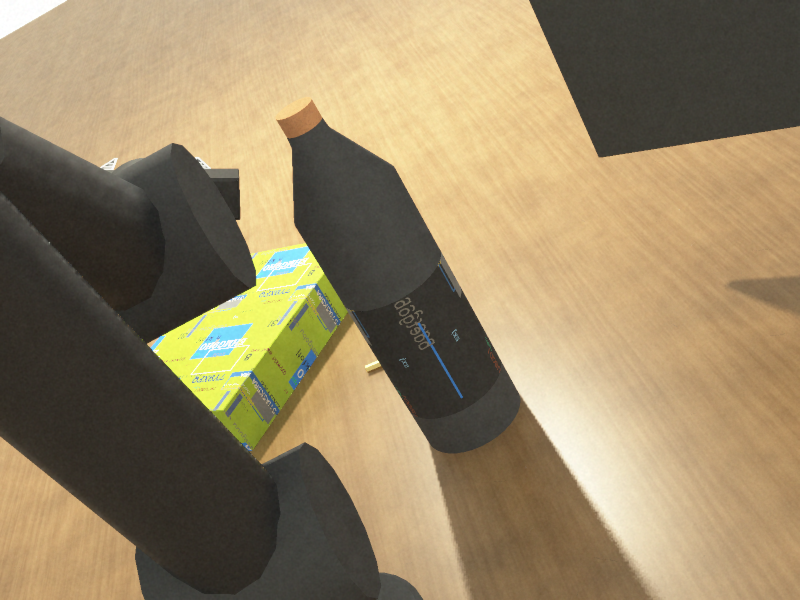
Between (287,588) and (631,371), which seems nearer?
(287,588)

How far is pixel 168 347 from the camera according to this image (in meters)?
1.208

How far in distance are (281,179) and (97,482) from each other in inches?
44.80

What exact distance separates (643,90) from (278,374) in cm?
45.4

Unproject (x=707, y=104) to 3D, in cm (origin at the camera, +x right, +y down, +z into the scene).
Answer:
(24.6, -15.7, 87.4)

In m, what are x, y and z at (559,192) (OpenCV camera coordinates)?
(0.174, -0.117, 1.190)

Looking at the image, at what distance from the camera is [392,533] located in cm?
85.9

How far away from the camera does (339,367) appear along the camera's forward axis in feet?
3.640

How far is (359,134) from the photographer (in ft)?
5.410

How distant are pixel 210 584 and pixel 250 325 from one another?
54.3 cm

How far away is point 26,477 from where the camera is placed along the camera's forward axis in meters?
1.245

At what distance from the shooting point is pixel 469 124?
4.831ft

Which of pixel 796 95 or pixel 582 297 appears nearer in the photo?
pixel 796 95

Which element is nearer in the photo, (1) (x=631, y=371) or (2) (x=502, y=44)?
(1) (x=631, y=371)

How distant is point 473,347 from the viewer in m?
0.867

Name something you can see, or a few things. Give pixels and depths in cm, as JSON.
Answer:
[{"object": "bottle", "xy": [396, 285], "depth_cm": 81.9}]

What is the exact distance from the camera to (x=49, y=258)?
1.630 feet

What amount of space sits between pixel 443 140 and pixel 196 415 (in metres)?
0.945
